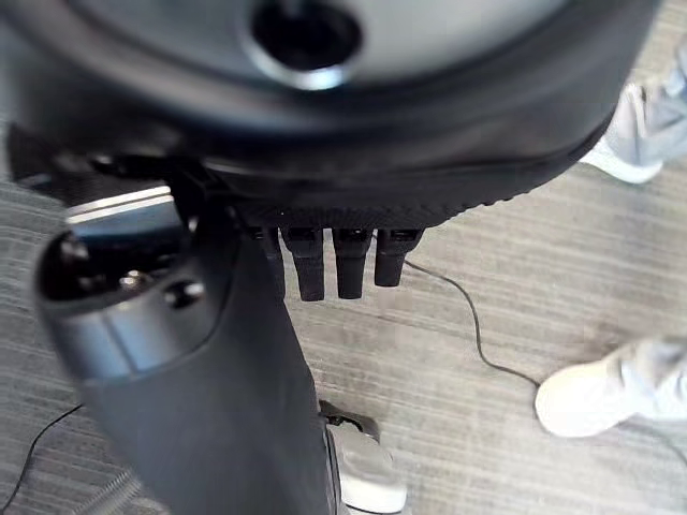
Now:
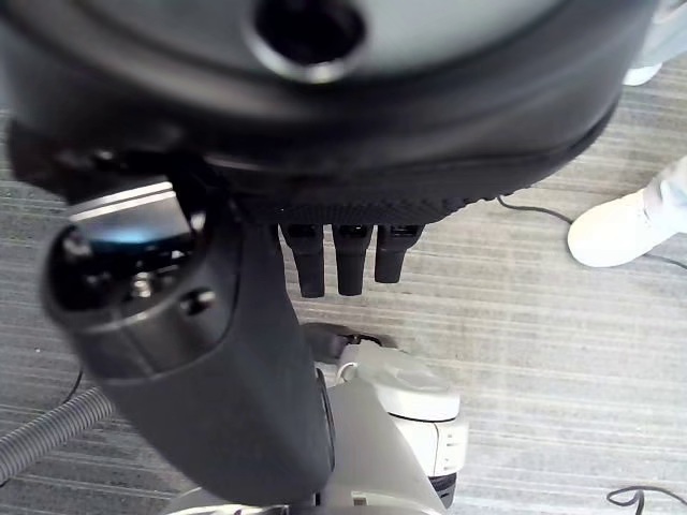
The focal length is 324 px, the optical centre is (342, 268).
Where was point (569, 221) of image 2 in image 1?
[536, 384]
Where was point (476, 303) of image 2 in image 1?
[436, 461]
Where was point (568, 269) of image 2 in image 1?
[530, 436]
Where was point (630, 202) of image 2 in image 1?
[596, 378]
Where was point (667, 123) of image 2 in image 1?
[638, 298]
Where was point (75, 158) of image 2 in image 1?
on the gripper
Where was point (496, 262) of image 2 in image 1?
[460, 419]
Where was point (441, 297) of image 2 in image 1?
[402, 450]
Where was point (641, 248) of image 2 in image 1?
[603, 427]
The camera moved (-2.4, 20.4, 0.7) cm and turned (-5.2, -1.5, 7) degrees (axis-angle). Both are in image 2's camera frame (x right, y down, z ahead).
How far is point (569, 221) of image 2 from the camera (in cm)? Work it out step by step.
Same point in image 1: (536, 384)
Lens distortion: small
Corrected for the turn = (536, 384) rotated by (5.2, 1.5, -7) degrees = (554, 329)
Disparity in y = 329 − 221 = 108 px
Pixels from centre = 329 − 268 = 61 px
Depth = (focal length × move down − pixels from centre × move ahead) / disparity = (324 × 20.4 − 61 × 0.7) / 108 = (6609.6 − 42.7) / 108 = 6566.9 / 108 = 60.8 cm
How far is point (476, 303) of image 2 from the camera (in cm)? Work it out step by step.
Same point in image 1: (436, 461)
Lens distortion: small
Corrected for the turn = (436, 461) rotated by (5.2, 1.5, -7) degrees = (461, 412)
Disparity in y = 412 − 303 = 109 px
Pixels from centre = 412 − 268 = 144 px
Depth = (focal length × move down − pixels from centre × move ahead) / disparity = (324 × 20.4 − 144 × 0.7) / 109 = (6609.6 − 100.8) / 109 = 6508.8 / 109 = 59.7 cm
